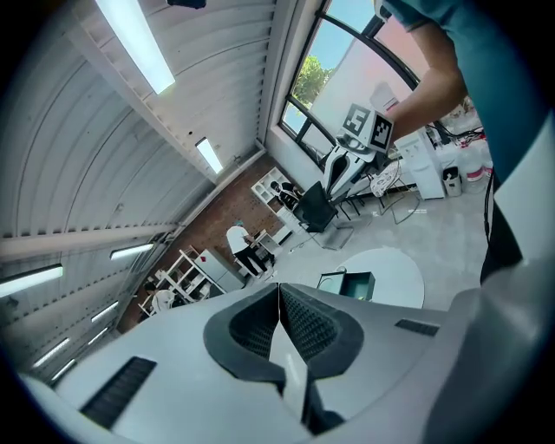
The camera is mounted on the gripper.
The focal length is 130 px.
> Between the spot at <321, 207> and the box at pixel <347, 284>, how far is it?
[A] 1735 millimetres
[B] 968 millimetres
A
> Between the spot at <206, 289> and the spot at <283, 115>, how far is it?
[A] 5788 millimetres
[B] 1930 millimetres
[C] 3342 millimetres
A
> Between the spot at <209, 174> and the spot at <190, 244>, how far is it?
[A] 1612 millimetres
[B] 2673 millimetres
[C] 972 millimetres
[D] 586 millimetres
B
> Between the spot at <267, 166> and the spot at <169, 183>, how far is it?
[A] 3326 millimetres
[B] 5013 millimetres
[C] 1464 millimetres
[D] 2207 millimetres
A
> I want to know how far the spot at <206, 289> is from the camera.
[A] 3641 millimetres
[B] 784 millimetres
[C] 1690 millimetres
A
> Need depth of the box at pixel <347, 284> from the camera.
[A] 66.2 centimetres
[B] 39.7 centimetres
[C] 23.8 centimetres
A
